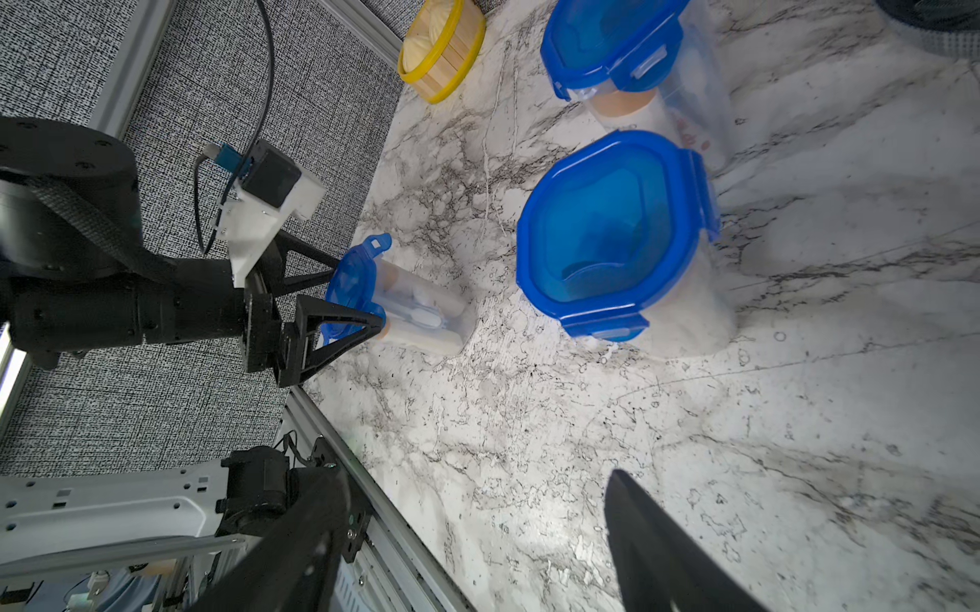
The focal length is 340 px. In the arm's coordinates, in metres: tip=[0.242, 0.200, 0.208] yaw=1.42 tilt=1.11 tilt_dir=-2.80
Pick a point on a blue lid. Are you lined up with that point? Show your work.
Blue lid: at (617, 213)
Going straight down, the gripper lands at: (685, 483)
Offset right in the picture ≈ 0.034 m (measured in the arm's xy plane; from this camera angle, the point appears left of the landing spot)
Offset up in the picture ≈ 0.101 m
Picture right, in the arm's axes = (cos(yaw), sin(yaw)) = (cos(1.42), sin(1.42)) = (0.150, 0.989)
Picture up, in the arm's axes = (-sin(yaw), cos(yaw)) = (-0.989, 0.150)
Move = offset right × picture right + offset up × picture up = 0.034 × (0.150, 0.989) + 0.101 × (-0.989, 0.150) = (-0.095, 0.049) m
Goal = tip + move = (0.242, 0.200) + (-0.095, 0.049) = (0.147, 0.249) m
Length of the move = √((-0.095)² + 0.049²) = 0.107 m
Lined up (within 0.02 m)? 0.107 ≥ 0.02, so no
